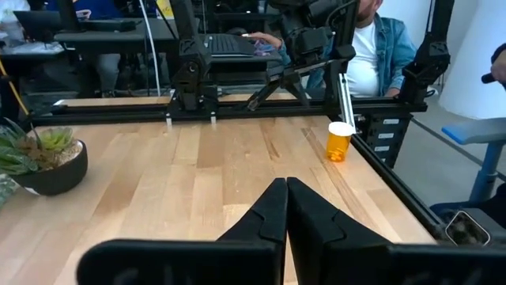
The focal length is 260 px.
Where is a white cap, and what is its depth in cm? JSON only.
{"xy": [341, 129], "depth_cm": 47.2}
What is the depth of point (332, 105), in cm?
66.3
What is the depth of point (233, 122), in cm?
62.8
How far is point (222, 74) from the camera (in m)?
0.955
